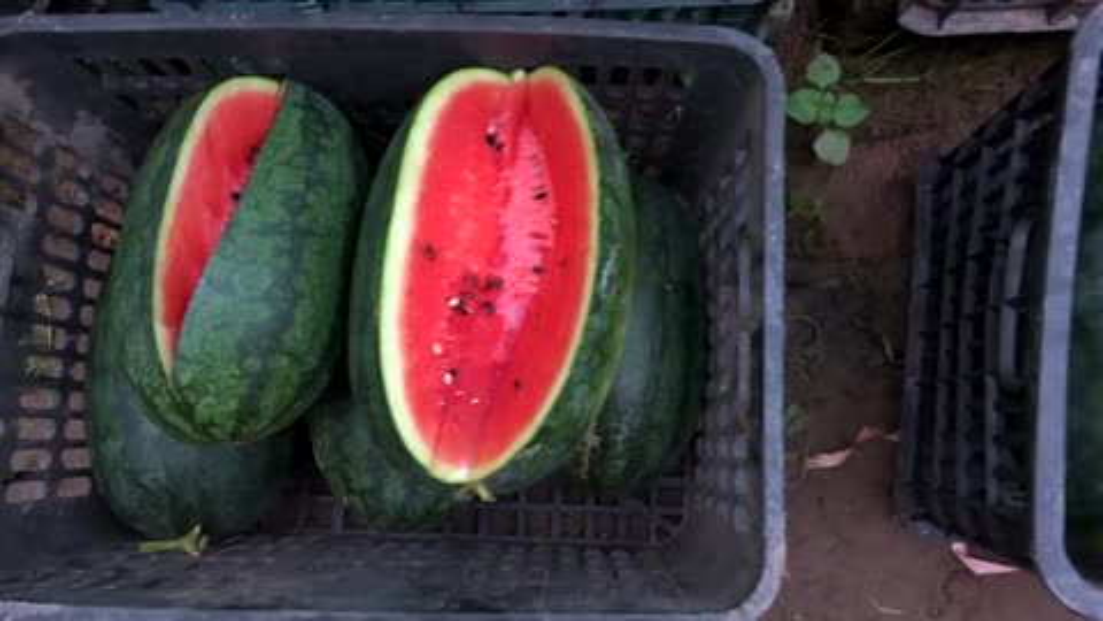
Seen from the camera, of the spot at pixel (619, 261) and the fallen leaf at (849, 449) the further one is the fallen leaf at (849, 449).
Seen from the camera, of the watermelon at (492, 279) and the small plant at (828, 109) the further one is the small plant.
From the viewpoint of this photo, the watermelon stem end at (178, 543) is 4.2 feet away.
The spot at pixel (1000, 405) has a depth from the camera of 4.1 feet.
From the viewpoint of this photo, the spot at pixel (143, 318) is 3.9 feet away.
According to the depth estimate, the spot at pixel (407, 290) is 3.8 feet from the camera.
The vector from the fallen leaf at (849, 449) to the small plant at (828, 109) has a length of 1.0 feet.
